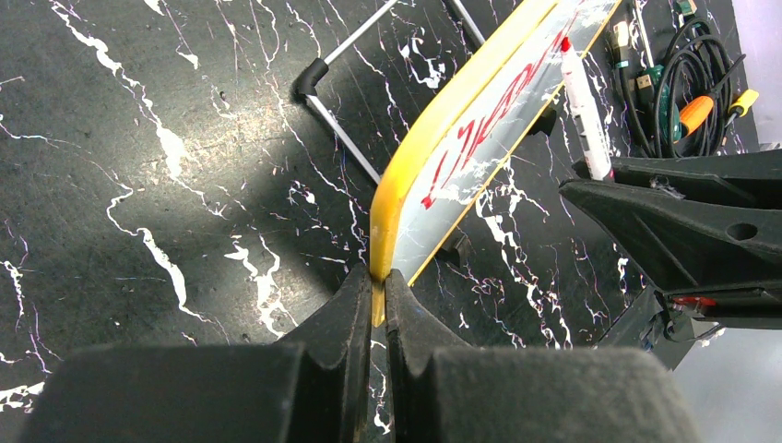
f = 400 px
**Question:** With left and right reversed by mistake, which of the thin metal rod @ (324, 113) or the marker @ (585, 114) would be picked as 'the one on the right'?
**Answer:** The thin metal rod

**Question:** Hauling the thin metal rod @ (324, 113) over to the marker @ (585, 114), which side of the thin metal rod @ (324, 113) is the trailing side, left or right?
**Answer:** Left

